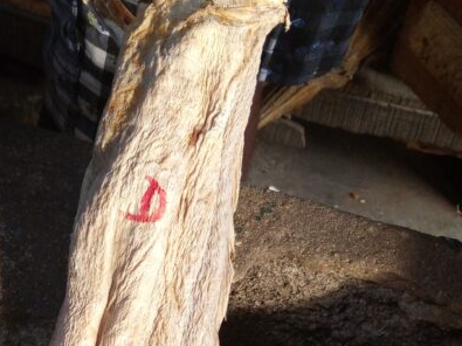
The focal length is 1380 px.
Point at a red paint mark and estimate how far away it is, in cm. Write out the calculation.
Pixel: (147, 203)
Opposite edges: (140, 222), (159, 185)
Size in the image = sqrt((159 - 140)**2 + (222 - 185)**2) = 42 px
Physical size ~ 3.1 cm
Distance from the camera = focal length * physical size / size in the image = 1380 * 3.1 / 42 = 101.9 cm
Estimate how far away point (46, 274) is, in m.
1.185
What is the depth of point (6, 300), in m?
1.165
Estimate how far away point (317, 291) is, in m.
1.244
